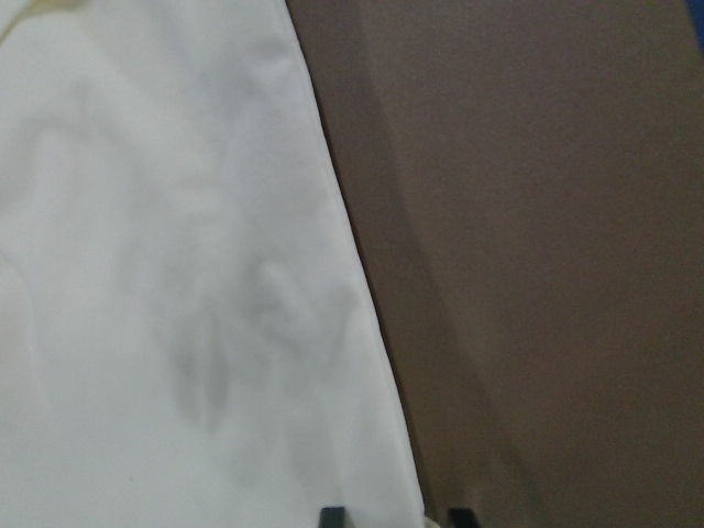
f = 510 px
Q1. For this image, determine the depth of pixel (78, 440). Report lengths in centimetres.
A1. Around 20.3 centimetres.

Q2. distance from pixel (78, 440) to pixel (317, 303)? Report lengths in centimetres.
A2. Roughly 12.1 centimetres in a straight line.

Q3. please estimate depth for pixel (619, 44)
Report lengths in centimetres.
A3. The depth is 13.0 centimetres.

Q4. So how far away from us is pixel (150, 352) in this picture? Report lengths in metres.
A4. That's 0.187 metres.

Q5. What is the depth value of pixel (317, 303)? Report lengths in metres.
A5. 0.162 metres or so.

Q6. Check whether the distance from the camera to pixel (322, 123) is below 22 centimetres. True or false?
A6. true

